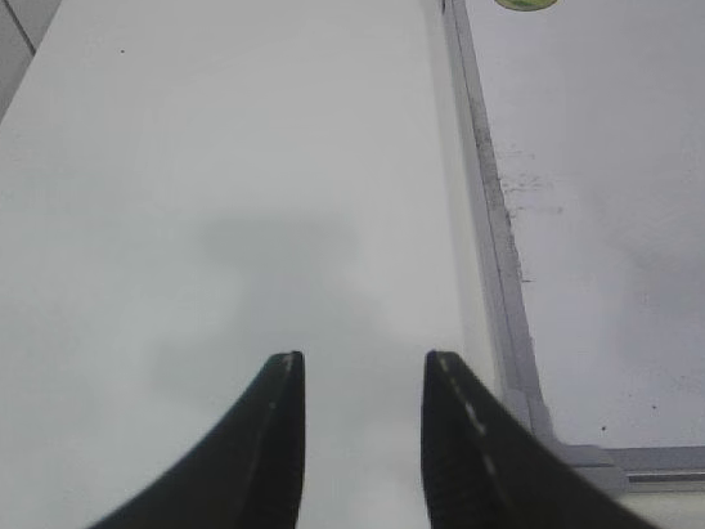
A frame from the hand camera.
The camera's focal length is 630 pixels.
- Where along the depth axis is point (429, 175), counting from the camera? In inches, please. Roughly is fine.
- The camera depth at point (429, 175) is 17 inches.
- Compute the depth of point (184, 488) in camera coordinates. In inches, please. Roughly is fine.
- Relative to the camera, point (184, 488) sits at a depth of 3 inches.
- Give me the depth of point (246, 332). In inches, please. Roughly is fine.
- Relative to the camera, point (246, 332) sits at a depth of 15 inches.
- i need the depth for point (220, 363)
In inches, please. Roughly is fine.
- The range from the camera to point (220, 363) is 14 inches.
- Tell me the distance from the viewpoint to point (443, 120). In inches, please. Roughly is fine.
- From where the picture was taken, point (443, 120) is about 18 inches away.
- Estimate the true distance between point (443, 120) and point (246, 332). In inches, please. Roughly is fine.
- distance from point (443, 120) to point (246, 332) is roughly 8 inches
